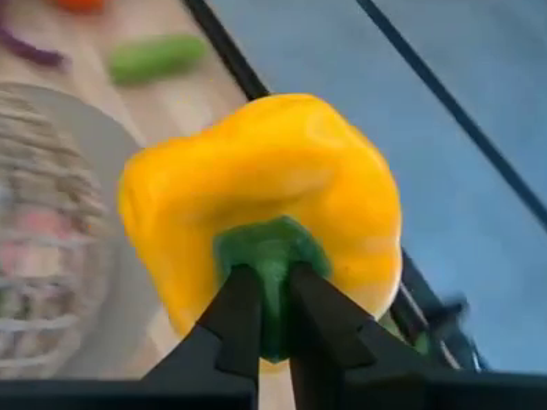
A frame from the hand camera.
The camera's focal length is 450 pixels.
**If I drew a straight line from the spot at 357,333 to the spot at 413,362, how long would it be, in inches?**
0.4 inches

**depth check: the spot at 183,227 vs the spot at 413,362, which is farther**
The spot at 183,227

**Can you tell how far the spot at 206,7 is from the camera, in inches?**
24.2 inches

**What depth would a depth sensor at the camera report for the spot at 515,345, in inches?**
58.9 inches

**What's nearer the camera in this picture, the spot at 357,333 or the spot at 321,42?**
The spot at 357,333

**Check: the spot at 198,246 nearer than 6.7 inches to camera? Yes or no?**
Yes

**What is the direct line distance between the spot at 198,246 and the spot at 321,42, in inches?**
74.1 inches

